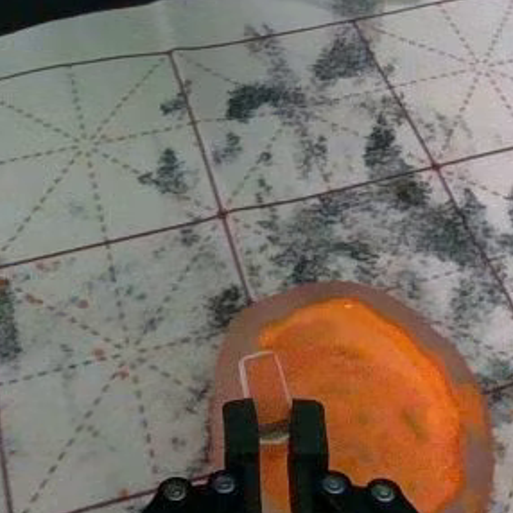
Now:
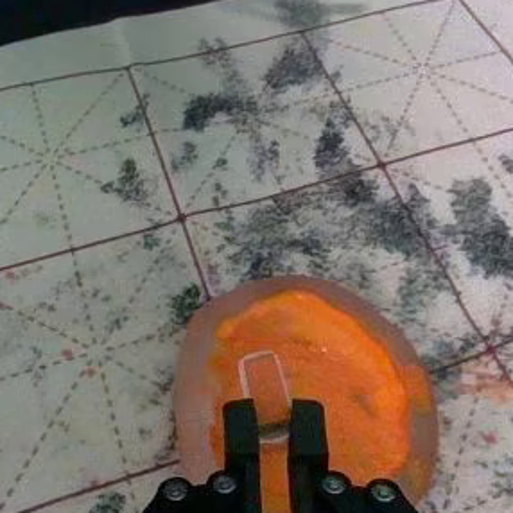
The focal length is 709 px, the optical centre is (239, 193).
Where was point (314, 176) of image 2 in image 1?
[364, 176]
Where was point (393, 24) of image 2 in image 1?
[451, 16]
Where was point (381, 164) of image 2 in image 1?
[435, 165]
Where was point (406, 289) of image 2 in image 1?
[459, 302]
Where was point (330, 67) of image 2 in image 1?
[383, 60]
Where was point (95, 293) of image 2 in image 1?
[130, 290]
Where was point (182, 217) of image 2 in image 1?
[223, 214]
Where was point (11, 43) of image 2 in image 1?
[49, 22]
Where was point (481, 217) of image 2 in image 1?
out of view
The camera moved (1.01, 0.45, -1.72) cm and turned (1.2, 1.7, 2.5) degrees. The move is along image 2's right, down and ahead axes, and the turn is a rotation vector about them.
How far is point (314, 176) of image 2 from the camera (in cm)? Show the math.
Match in image 1: (364, 176)
Lens distortion: small
Without the rotation = (364, 176) rotated by (-1.2, -1.7, -2.5) degrees = (342, 186)
Parallax in x = 342 - 314 = 28 px
Pixels from centre = 342 - 239 = 103 px
Depth = (focal length * move right - pixels from centre * move ahead) / parallax = (709 * 1.01 - 103 * (-1.72)) / 28 = (716.09 - (-177.16)) / 28 = 893.25 / 28 = 31.9 cm
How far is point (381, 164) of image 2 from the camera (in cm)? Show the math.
Match in image 1: (435, 165)
Lens distortion: small
Without the rotation = (435, 165) rotated by (-1.2, -1.7, -2.5) degrees = (411, 172)
Parallax in x = 411 - 381 = 30 px
Pixels from centre = 411 - 239 = 172 px
Depth = (focal length * move right - pixels from centre * move ahead) / parallax = (709 * 1.01 - 172 * (-1.72)) / 30 = (716.09 - (-295.84)) / 30 = 1011.93 / 30 = 33.7 cm
